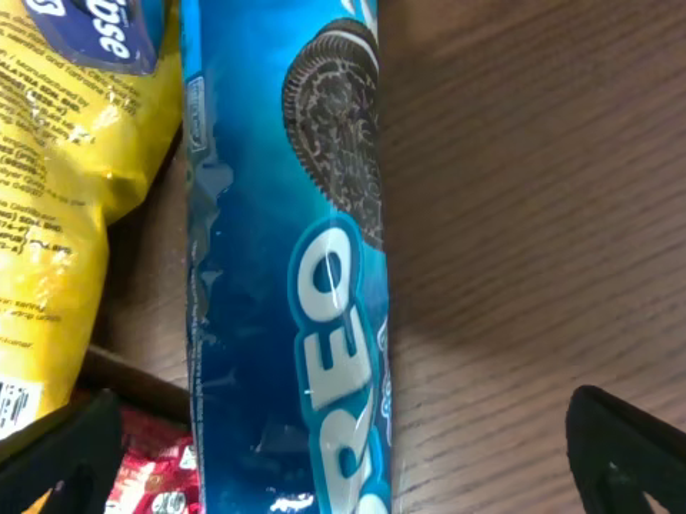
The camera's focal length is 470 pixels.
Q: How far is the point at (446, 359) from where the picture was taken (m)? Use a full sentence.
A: Along the camera's viewing axis, the point at (446, 359) is 0.125 meters out.
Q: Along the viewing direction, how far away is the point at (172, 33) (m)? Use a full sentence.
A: The distance from the camera to the point at (172, 33) comes out to 0.109 meters.
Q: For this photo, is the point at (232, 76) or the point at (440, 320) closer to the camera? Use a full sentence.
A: Of the point at (232, 76) and the point at (440, 320), nearest the camera position is the point at (232, 76).
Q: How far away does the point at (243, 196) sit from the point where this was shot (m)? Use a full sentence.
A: Relative to the camera, the point at (243, 196) sits at a depth of 0.084 meters.
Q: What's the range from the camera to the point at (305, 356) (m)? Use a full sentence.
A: The distance from the camera to the point at (305, 356) is 0.085 meters.
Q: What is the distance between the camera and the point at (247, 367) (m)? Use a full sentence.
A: The depth of the point at (247, 367) is 0.085 meters.
